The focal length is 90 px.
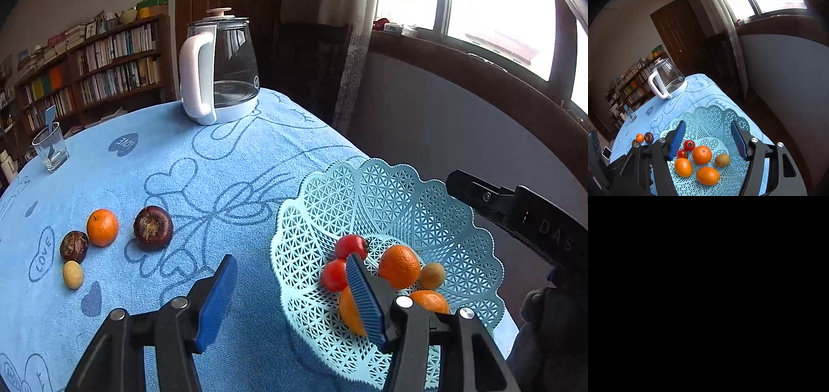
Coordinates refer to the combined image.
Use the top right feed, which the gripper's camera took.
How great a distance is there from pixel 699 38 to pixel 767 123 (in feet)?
5.747

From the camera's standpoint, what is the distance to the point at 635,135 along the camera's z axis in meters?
0.328

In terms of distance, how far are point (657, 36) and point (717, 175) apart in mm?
2114

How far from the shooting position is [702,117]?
0.735 ft

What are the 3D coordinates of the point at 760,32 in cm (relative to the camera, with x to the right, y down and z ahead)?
(38.2, -47.7, 45.6)

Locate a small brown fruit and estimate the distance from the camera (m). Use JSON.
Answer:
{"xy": [722, 160], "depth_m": 0.135}

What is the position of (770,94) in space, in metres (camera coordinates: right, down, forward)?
(0.588, -0.045, 0.713)

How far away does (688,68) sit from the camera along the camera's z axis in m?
1.831

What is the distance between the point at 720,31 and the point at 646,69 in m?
1.570

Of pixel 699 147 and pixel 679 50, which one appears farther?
pixel 679 50

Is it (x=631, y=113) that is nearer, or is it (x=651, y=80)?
(x=651, y=80)

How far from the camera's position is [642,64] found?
1.451 m

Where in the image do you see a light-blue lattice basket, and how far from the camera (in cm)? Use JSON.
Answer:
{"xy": [713, 114], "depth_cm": 21.2}

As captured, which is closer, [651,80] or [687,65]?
[651,80]

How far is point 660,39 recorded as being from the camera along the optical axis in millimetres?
1399

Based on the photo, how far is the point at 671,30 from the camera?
1353 millimetres

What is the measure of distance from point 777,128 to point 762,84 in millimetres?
463

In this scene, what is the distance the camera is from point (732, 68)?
3.562ft

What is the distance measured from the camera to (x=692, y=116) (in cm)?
22.8

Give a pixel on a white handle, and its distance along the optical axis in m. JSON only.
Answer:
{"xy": [652, 86], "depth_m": 0.349}
